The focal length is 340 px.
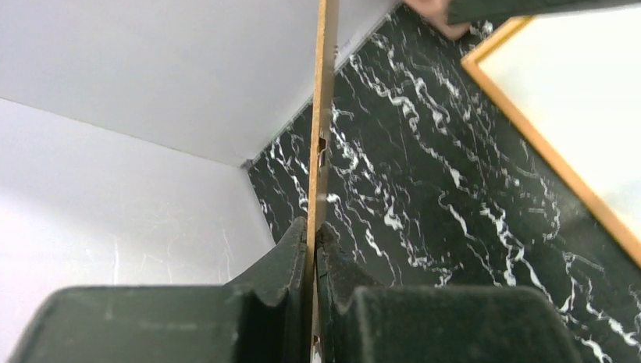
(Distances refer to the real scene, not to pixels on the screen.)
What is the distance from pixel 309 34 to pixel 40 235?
558mm

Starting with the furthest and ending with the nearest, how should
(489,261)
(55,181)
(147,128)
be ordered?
(147,128)
(55,181)
(489,261)

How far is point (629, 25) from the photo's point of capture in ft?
1.372

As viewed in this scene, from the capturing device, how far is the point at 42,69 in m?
0.536

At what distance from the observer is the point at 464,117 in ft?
1.751

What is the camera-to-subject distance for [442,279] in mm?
501

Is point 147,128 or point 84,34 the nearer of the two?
point 84,34

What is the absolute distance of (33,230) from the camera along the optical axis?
43.0 centimetres

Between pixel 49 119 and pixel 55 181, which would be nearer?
pixel 55 181

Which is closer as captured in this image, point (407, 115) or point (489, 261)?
point (489, 261)

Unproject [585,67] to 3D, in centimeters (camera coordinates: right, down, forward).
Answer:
(34.4, -14.7, 43.6)

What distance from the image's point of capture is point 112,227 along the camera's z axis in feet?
1.681

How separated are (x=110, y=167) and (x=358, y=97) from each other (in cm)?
47.8

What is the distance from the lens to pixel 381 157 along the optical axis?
2.022 ft

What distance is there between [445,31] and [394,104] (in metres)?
0.143

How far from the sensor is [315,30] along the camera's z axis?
2.268 ft

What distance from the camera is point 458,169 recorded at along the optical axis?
0.522 meters

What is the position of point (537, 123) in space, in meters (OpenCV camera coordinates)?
(0.295, -0.078, 0.457)

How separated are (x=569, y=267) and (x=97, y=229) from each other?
2.108ft

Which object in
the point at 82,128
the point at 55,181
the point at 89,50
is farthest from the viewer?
the point at 82,128

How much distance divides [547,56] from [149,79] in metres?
0.646

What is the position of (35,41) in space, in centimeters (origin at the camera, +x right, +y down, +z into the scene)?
(-43.5, -21.3, 50.8)

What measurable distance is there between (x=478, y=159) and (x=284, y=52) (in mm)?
424
